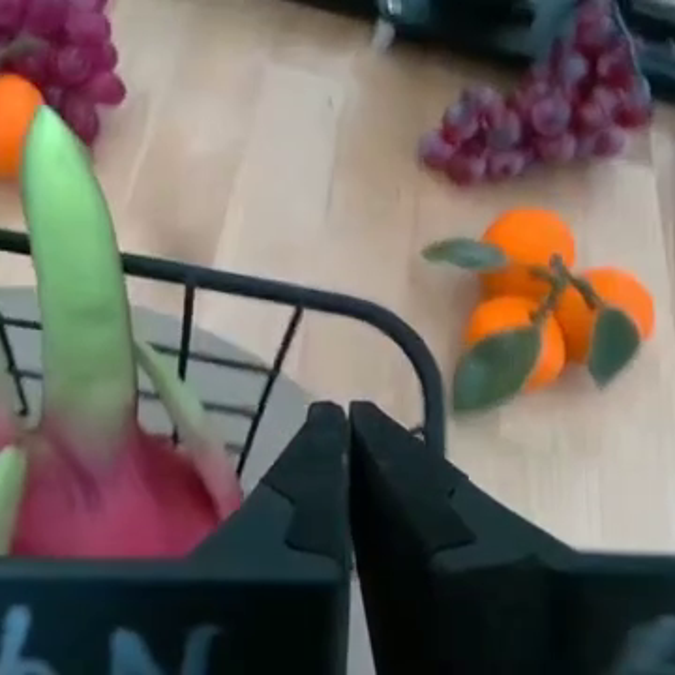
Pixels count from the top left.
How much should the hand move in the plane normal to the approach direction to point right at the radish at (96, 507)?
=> Left: 4.7 centimetres, down: 2.3 centimetres.
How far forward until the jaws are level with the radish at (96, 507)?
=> 1.2 centimetres.
